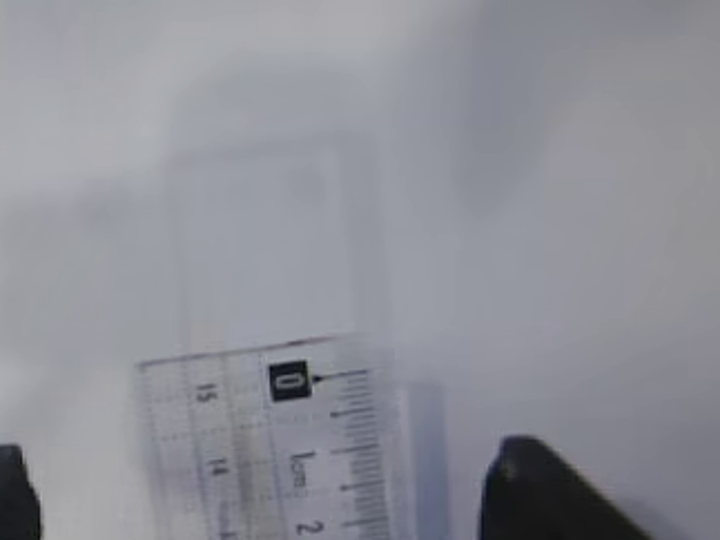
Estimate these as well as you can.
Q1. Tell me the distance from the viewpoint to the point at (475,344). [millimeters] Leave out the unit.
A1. 164

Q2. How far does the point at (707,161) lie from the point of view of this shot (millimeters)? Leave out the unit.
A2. 164

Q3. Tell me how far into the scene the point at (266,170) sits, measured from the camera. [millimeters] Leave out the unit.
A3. 160

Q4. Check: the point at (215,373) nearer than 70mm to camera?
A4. no

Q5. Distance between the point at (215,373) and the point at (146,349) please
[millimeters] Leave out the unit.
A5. 23

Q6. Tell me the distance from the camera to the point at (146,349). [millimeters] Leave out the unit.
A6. 160

